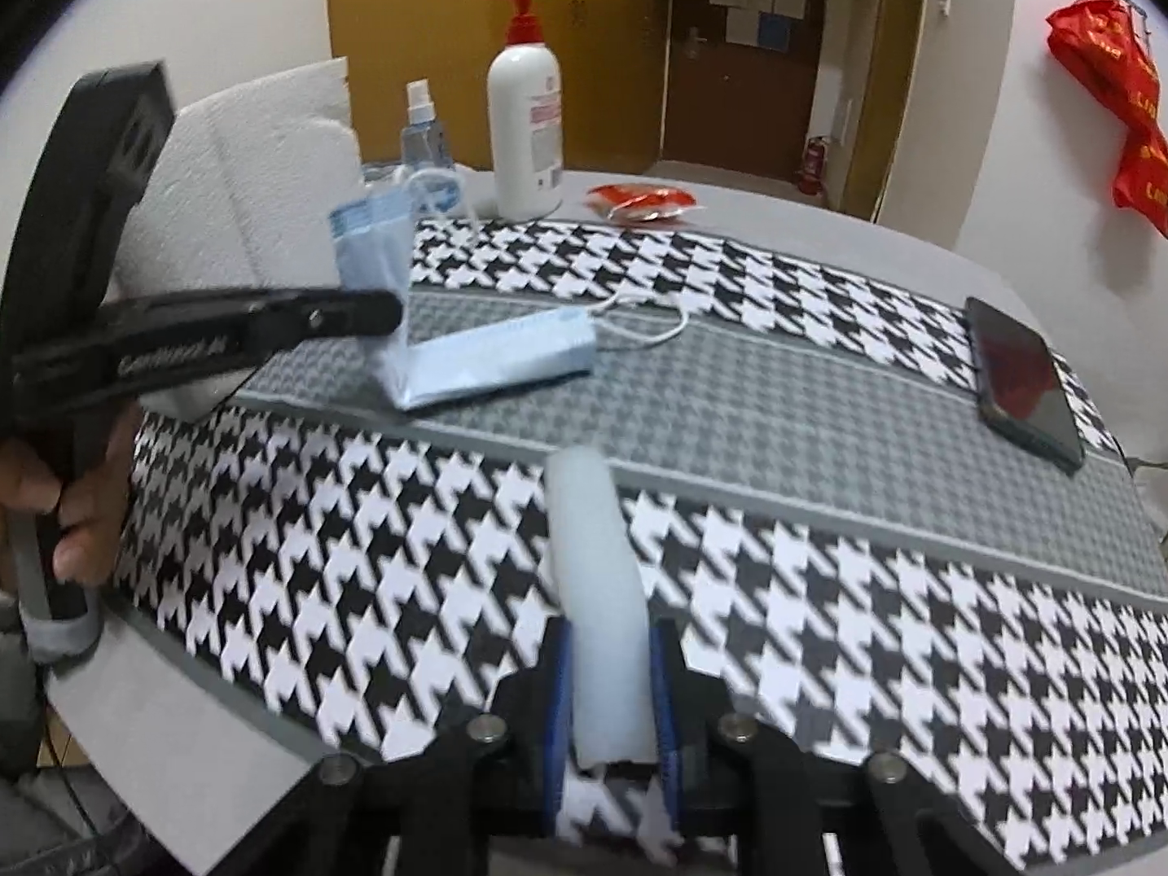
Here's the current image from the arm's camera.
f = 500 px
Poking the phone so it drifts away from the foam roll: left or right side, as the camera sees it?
left

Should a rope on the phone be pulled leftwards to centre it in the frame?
yes

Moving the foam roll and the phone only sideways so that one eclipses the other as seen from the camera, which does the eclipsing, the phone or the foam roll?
the foam roll

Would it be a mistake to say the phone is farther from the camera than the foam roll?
no

